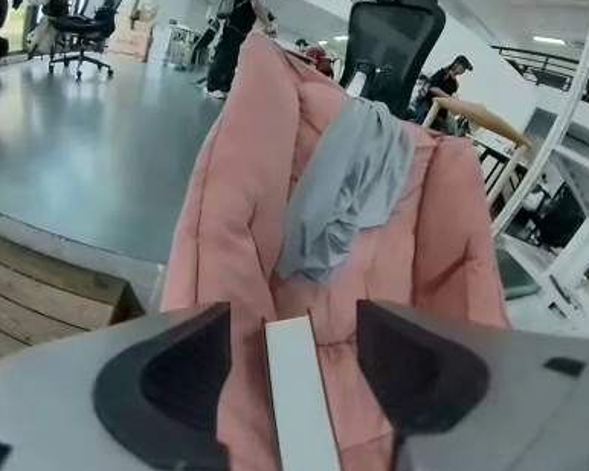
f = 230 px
[request] How far does point [463, 3] lie from the point of view of this shot in metres? A rough figure will do.
[reply] Point [463, 3] sits about 3.5 m away.
[request] which of point [148, 20] and point [473, 240] does the camera see from farther away
[reply] I think point [148, 20].
[request] For point [122, 35] and point [154, 294], which is farther from the camera?
[reply] Point [122, 35] is the farther one.
[request] Is it point [130, 46] or point [193, 66] that's farther from the camera?
[reply] The farther one is point [193, 66].
